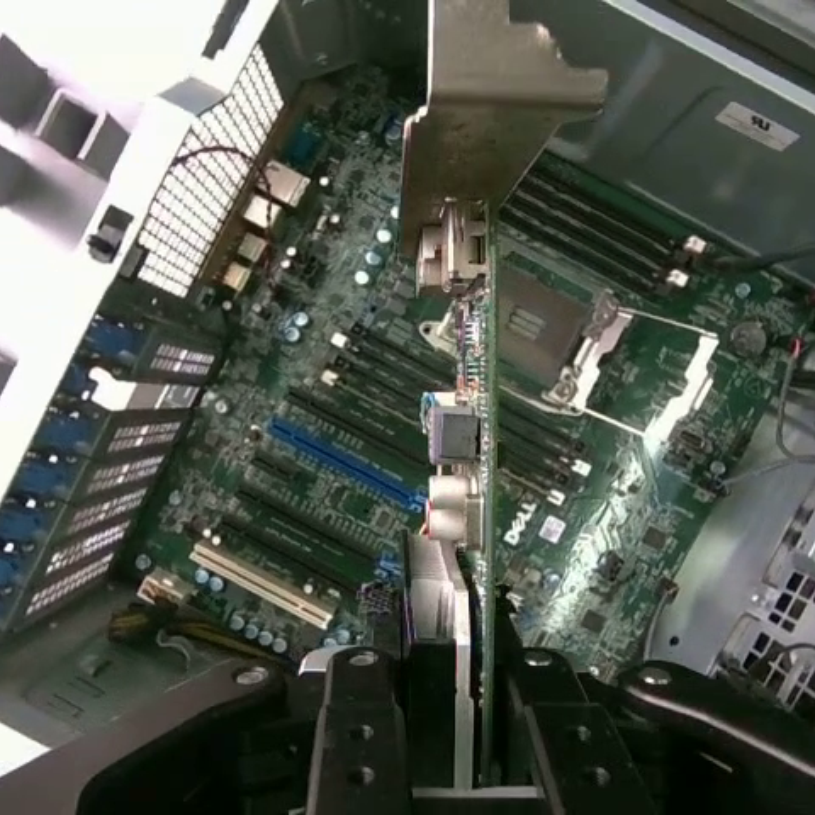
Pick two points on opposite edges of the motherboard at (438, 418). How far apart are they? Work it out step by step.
Physical span ≈ 29.3 cm
Opposite edges: (226, 317), (694, 541)
Apparent span = sqrt((694 - 226)^2 + (541 - 317)^2) = 519 px
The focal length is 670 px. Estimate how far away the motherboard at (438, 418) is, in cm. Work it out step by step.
Depth = focal length * physical span / apparent span = 670 * 29.3 / 519 = 37.8 cm
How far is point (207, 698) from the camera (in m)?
0.10
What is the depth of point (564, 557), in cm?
37.8
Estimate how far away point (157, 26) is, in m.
0.39
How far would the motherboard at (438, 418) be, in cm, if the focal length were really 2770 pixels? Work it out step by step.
Depth = focal length * physical span / apparent span = 2770 * 29.3 / 519 = 156.4 cm
